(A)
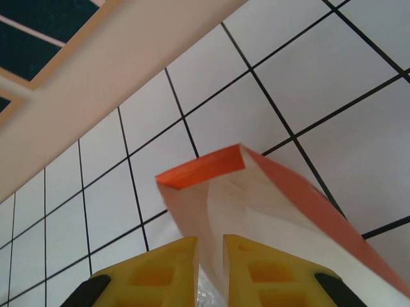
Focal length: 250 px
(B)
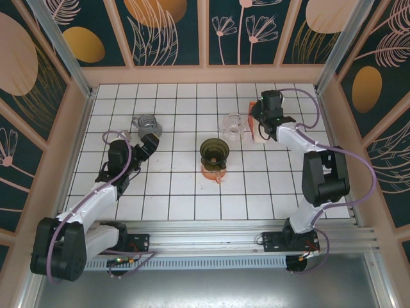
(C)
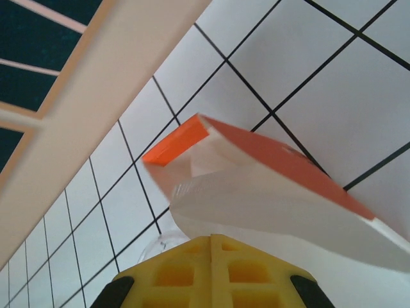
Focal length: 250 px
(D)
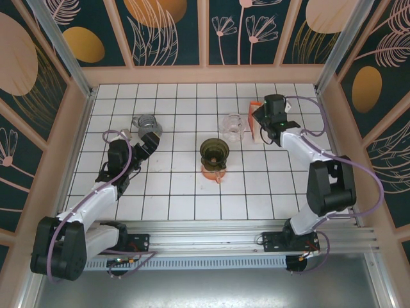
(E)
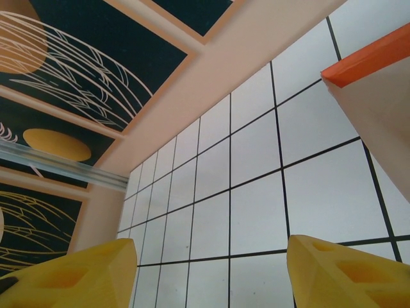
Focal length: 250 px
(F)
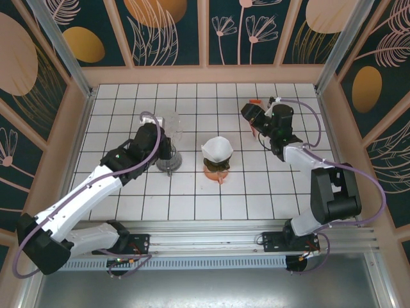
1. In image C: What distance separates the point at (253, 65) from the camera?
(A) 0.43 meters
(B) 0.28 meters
B
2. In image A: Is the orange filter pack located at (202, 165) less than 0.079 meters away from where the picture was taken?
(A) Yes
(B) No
B
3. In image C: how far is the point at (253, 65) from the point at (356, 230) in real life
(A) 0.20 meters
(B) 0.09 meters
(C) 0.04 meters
A
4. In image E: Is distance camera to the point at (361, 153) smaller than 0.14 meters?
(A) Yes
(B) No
B
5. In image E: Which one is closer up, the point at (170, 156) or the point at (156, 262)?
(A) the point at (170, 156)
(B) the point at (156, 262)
B
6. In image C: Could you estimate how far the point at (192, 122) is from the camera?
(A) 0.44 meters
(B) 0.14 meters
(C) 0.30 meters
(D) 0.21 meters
B
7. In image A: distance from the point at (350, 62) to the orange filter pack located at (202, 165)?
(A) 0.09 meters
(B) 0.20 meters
B
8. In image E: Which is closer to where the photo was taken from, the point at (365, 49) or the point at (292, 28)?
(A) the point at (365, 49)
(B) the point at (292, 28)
A
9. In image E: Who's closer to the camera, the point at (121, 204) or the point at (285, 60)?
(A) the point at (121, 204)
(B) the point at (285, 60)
B
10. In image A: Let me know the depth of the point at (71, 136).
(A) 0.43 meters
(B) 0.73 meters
A
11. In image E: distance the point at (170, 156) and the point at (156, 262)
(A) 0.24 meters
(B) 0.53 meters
A
